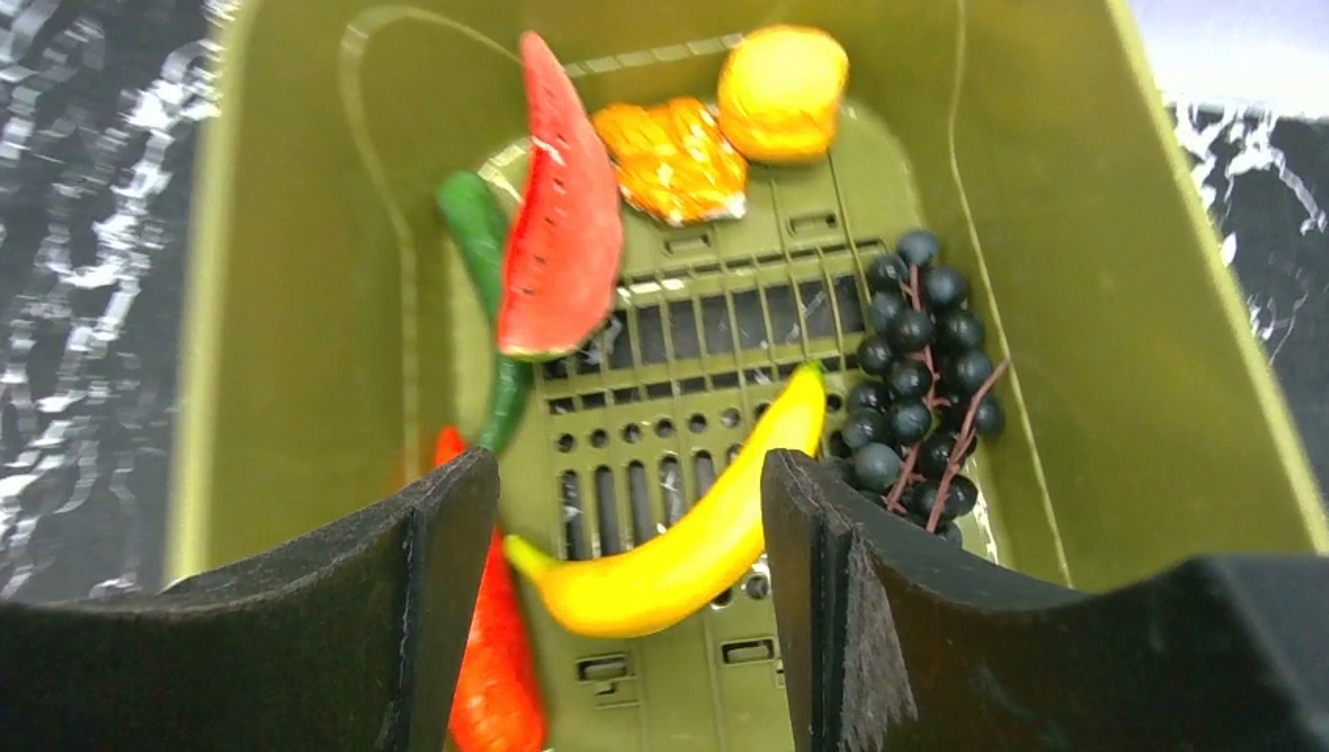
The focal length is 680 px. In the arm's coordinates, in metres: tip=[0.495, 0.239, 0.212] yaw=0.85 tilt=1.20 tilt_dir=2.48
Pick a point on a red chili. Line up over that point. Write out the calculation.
Red chili: pixel (494, 672)
Spot straight below the gripper: (685, 527)
Error right in the picture ≈ -0.078 m
Error up in the picture ≈ -0.055 m
Picture right, in the arm's axes = (cos(yaw), sin(yaw)) = (cos(0.85), sin(0.85)) = (0.660, 0.751)
Picture up, in the arm's axes = (-sin(yaw), cos(yaw)) = (-0.751, 0.660)
Move = error right * picture right + error up * picture up = -0.078 * (0.660, 0.751) + (-0.055) * (-0.751, 0.660) = (-0.010, -0.095) m
New position = tip + move = (0.495, 0.239) + (-0.010, -0.095) = (0.485, 0.144) m
Distance to move = sqrt((-0.010)^2 + (-0.095)^2) = 0.096 m
Already lined up (within 0.02 m)? 0.096 >= 0.02, so no
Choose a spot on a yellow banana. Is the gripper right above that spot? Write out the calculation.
Yellow banana: pixel (691, 542)
Spot straight below the gripper: (685, 527)
Error right in the picture ≈ 0.002 m
Error up in the picture ≈ -0.006 m
Picture right, in the arm's axes = (cos(yaw), sin(yaw)) = (cos(0.85), sin(0.85)) = (0.660, 0.751)
Picture up, in the arm's axes = (-sin(yaw), cos(yaw)) = (-0.751, 0.660)
Move = error right * picture right + error up * picture up = 0.002 * (0.660, 0.751) + (-0.006) * (-0.751, 0.660) = (0.006, -0.002) m
New position = tip + move = (0.495, 0.239) + (0.006, -0.002) = (0.501, 0.237) m
Distance to move = sqrt(0.006^2 + (-0.002)^2) = 0.006 m
Lined up (within 0.02 m)? 0.006 < 0.02, so yes
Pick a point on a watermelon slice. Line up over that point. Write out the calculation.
Watermelon slice: pixel (563, 212)
Spot straight below the gripper: (685, 527)
Error right in the picture ≈ -0.050 m
Error up in the picture ≈ 0.136 m
Picture right, in the arm's axes = (cos(yaw), sin(yaw)) = (cos(0.85), sin(0.85)) = (0.660, 0.751)
Picture up, in the arm's axes = (-sin(yaw), cos(yaw)) = (-0.751, 0.660)
Move = error right * picture right + error up * picture up = -0.050 * (0.660, 0.751) + 0.136 * (-0.751, 0.660) = (-0.135, 0.052) m
New position = tip + move = (0.495, 0.239) + (-0.135, 0.052) = (0.360, 0.291) m
Distance to move = sqrt((-0.135)^2 + 0.052^2) = 0.145 m
Already lined up (within 0.02 m)? 0.145 >= 0.02, so no
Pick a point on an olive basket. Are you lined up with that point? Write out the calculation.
Olive basket: pixel (284, 314)
Spot straight below the gripper: (685, 527)
Error right in the picture ≈ -0.124 m
Error up in the picture ≈ 0.062 m
Picture right, in the arm's axes = (cos(yaw), sin(yaw)) = (cos(0.85), sin(0.85)) = (0.660, 0.751)
Picture up, in the arm's axes = (-sin(yaw), cos(yaw)) = (-0.751, 0.660)
Move = error right * picture right + error up * picture up = -0.124 * (0.660, 0.751) + 0.062 * (-0.751, 0.660) = (-0.128, -0.052) m
New position = tip + move = (0.495, 0.239) + (-0.128, -0.052) = (0.367, 0.187) m
Distance to move = sqrt((-0.128)^2 + (-0.052)^2) = 0.138 m
Lined up (within 0.02 m)? 0.138 >= 0.02, so no
